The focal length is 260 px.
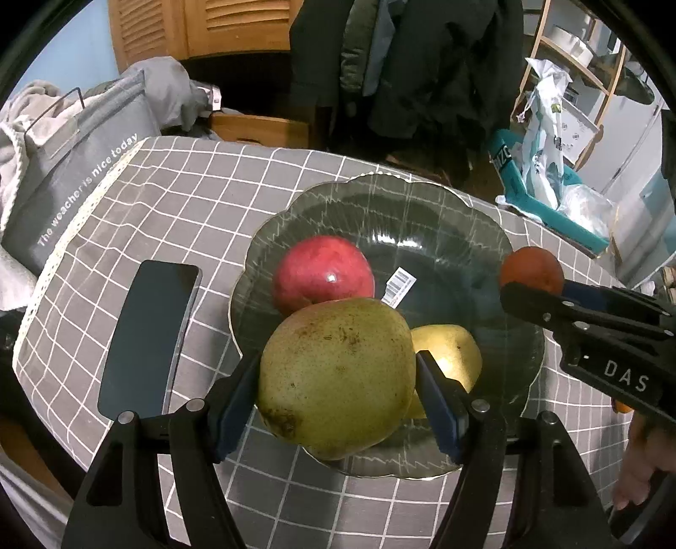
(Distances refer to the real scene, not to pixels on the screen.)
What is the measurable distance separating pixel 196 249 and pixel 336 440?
0.741 feet

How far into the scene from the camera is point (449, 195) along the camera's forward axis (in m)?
0.222

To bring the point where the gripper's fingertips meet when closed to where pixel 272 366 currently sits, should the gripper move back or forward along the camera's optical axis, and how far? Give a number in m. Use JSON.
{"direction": "back", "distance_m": 0.039}

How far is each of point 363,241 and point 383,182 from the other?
6.1cm

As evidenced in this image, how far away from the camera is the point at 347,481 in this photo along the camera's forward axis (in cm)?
14.9

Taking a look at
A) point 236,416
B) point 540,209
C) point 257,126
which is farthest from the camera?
point 257,126

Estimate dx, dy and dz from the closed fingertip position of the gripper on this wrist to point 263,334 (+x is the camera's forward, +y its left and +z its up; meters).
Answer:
(0.031, 0.047, 0.002)

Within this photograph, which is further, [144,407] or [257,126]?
[257,126]

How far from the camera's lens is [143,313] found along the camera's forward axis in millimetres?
186

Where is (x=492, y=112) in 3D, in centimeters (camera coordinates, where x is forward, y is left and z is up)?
(37.4, -32.3, 35.7)

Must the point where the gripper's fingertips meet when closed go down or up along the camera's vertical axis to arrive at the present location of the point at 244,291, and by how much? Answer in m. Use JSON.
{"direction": "up", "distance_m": 0.031}

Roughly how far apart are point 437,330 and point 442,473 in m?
0.093

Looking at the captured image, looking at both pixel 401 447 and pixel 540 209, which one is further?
pixel 540 209

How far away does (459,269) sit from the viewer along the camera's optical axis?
0.781 ft

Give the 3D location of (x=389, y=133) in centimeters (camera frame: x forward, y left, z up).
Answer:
(42.1, -10.0, 28.6)

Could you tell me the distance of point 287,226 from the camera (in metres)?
0.199

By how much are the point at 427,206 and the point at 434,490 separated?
10.11 inches

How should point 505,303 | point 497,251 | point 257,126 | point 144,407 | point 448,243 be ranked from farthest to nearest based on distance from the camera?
point 257,126
point 448,243
point 497,251
point 144,407
point 505,303

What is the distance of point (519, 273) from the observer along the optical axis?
0.122m

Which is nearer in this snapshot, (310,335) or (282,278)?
(310,335)

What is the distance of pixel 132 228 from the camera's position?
0.736ft

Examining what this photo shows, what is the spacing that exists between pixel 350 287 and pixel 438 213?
135mm

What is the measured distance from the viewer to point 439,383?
3.26 inches

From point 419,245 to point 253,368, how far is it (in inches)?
8.02

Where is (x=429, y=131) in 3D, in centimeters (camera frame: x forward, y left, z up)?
(50.2, -22.0, 36.0)

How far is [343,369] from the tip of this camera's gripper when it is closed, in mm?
46

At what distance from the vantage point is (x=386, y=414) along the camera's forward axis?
0.085m
